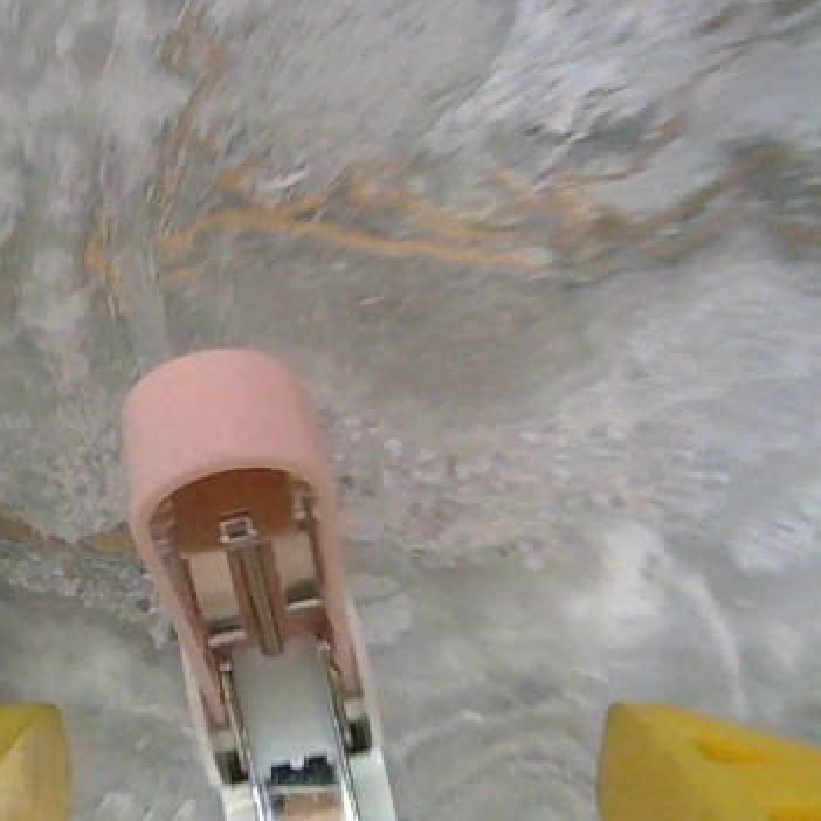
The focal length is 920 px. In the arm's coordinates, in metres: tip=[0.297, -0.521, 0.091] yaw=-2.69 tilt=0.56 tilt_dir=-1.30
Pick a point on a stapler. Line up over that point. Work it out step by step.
Stapler: at (258, 623)
Where the gripper would land: (299, 675)
Gap right in the image ≈ -0.006 m
Gap up in the image ≈ 0.008 m
Image right, in the arm's axes = (cos(yaw), sin(yaw)) = (cos(-2.69), sin(-2.69)) = (-0.900, -0.436)
Image up, in the arm's axes = (-sin(yaw), cos(yaw)) = (0.436, -0.900)
Move = gap right × image right + gap up × image up = -0.006 × (-0.900, -0.436) + 0.008 × (0.436, -0.900) = (0.009, -0.005) m
Goal = tip + move = (0.297, -0.521) + (0.009, -0.005) = (0.306, -0.526) m
Length of the move = √(0.009² + (-0.005)²) = 0.010 m
Lined up already (within 0.02 m)? 0.010 < 0.02, so yes
